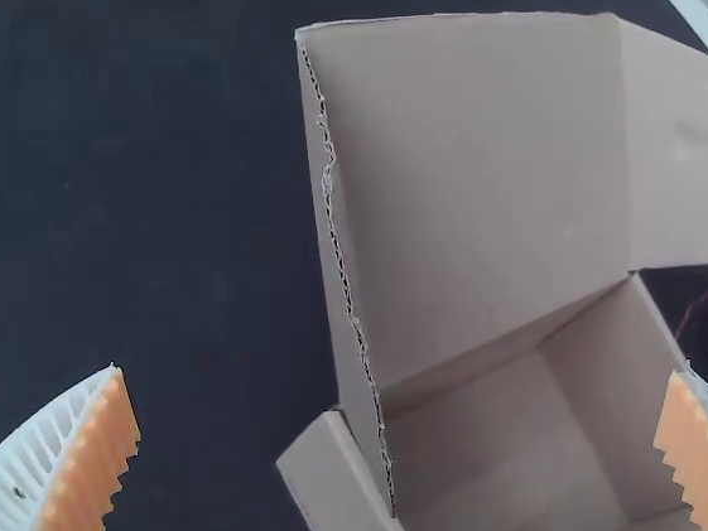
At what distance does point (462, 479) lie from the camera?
33.9 centimetres

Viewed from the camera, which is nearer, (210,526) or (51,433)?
(51,433)

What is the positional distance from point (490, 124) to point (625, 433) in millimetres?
199

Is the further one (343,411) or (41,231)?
(41,231)

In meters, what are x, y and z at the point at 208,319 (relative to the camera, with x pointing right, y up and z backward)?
(-0.072, -0.027, -0.338)

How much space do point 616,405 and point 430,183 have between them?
0.614 feet

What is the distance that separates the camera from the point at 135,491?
0.285 m

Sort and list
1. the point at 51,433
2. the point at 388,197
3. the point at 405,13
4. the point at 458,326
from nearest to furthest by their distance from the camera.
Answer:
1. the point at 51,433
2. the point at 388,197
3. the point at 458,326
4. the point at 405,13

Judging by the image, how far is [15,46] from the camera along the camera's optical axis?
1.236 feet

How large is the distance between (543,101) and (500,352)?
0.405 ft

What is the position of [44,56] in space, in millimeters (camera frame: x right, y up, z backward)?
(-200, 133, -380)

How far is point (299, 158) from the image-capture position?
405 mm

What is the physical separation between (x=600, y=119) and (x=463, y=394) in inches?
6.40

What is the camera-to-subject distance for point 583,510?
0.352 metres

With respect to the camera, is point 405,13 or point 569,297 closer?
point 569,297

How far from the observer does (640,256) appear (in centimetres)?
31.2

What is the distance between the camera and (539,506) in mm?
344

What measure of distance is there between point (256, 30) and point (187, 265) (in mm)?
188

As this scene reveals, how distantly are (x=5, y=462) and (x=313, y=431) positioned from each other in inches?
6.93

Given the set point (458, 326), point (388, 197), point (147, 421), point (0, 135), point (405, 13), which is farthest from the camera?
point (405, 13)

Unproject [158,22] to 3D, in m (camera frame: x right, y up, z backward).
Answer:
(-0.134, 0.163, -0.423)

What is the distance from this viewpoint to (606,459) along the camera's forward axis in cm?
36.5

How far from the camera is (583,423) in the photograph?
37.5 cm
